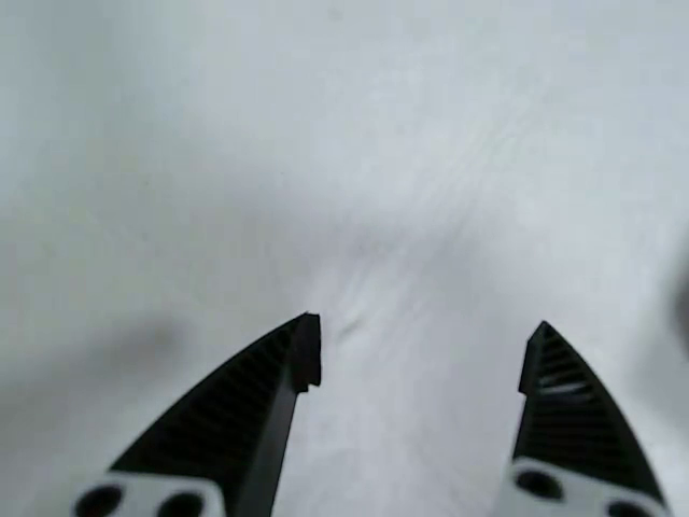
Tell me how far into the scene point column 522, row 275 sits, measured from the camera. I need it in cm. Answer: 18.8
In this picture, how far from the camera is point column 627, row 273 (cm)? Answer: 19.9
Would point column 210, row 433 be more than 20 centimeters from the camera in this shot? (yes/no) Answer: No.
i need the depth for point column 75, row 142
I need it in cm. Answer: 16.5
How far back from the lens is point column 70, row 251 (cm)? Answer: 15.6
